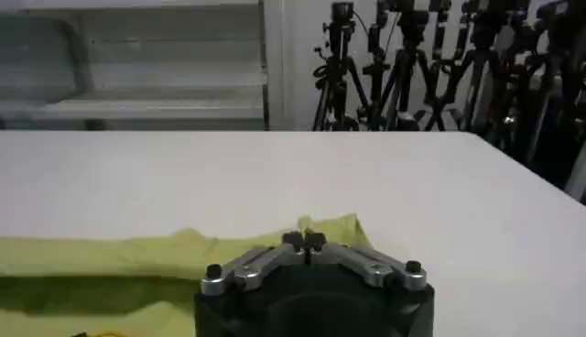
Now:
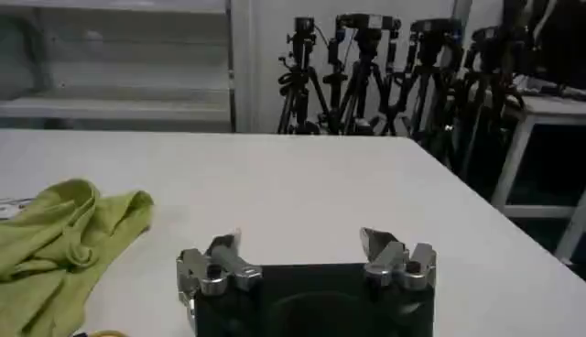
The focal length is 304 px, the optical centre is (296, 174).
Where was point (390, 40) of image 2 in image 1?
[438, 24]
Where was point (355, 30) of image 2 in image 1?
[398, 14]
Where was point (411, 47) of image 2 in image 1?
[462, 30]
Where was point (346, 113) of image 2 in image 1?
[388, 106]
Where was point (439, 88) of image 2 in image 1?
[495, 75]
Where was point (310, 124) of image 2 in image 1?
[349, 119]
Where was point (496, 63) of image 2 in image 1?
[568, 43]
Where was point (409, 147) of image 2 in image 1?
[471, 144]
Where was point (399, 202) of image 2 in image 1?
[470, 214]
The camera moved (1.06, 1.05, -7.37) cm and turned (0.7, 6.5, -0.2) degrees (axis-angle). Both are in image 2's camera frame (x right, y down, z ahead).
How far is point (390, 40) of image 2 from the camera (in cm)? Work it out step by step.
Same point in image 1: (438, 24)
Lens distortion: small
Corrected for the turn = (438, 24) rotated by (-0.7, -6.5, 0.2) degrees = (398, 36)
Disparity in x = 398 - 390 = 8 px, too small to triangulate
Estimated depth ≈ 130.3 cm
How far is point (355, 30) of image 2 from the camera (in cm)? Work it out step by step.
Same point in image 1: (398, 14)
Lens distortion: small
Corrected for the turn = (398, 14) rotated by (-0.7, -6.5, 0.2) degrees = (361, 24)
Disparity in x = 361 - 355 = 6 px, too small to triangulate
Estimated depth ≈ 123.3 cm
